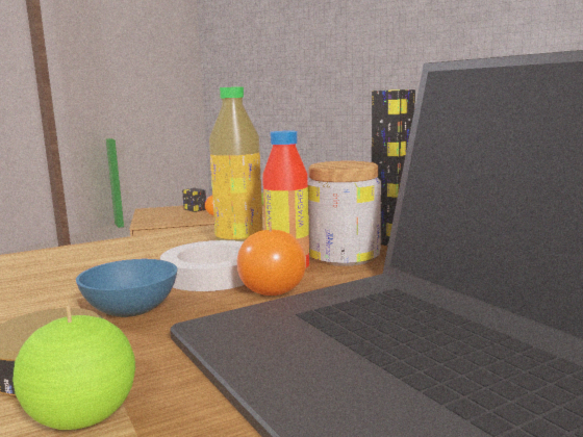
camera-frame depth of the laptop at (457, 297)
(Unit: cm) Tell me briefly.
Roughly 49.5 cm.
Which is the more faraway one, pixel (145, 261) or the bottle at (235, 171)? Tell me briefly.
Looks like the bottle at (235, 171).
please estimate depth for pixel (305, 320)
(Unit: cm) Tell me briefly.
Somewhere near 46.2 cm.
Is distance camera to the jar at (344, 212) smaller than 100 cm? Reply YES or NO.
YES
